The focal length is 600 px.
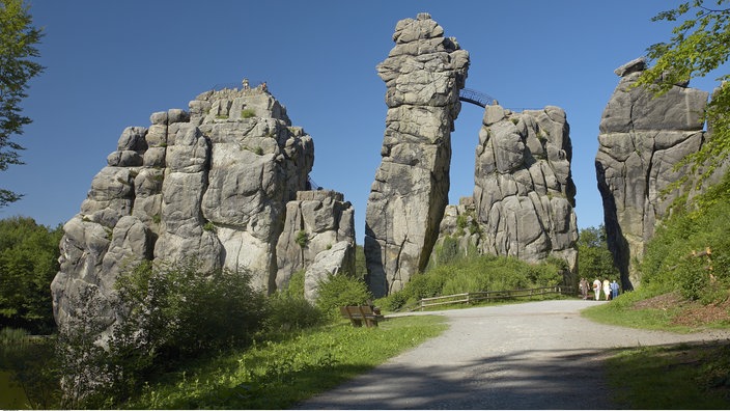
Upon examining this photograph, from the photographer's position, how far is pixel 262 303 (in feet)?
67.2

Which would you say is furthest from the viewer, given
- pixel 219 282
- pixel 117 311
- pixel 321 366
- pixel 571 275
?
pixel 571 275

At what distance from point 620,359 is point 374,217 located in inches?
1629

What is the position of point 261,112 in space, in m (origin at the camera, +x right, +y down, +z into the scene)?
(-9.79, -8.80, 56.94)

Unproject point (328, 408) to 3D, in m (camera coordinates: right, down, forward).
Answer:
(-0.54, 2.97, 8.80)

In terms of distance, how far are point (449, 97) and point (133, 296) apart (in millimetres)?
41819

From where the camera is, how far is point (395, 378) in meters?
11.0

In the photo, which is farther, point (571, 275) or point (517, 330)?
point (571, 275)

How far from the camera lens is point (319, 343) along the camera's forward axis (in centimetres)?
1648

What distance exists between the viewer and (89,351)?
13.4 metres

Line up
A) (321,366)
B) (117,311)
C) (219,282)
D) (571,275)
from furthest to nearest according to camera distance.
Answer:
(571,275), (219,282), (117,311), (321,366)

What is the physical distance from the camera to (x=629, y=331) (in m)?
16.0

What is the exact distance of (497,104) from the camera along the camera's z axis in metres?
54.7

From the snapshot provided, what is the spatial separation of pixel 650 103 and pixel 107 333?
154 feet

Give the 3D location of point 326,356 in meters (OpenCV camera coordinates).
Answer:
(-0.86, 3.32, 13.22)

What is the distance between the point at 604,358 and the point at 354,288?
18.5 meters

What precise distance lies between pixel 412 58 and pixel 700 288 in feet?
135

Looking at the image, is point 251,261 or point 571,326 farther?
point 251,261

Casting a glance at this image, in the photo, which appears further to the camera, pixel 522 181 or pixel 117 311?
pixel 522 181

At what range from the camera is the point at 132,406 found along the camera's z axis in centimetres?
1185

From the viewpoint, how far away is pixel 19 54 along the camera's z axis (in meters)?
20.8

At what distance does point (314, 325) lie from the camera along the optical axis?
22281 mm

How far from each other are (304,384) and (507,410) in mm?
3764
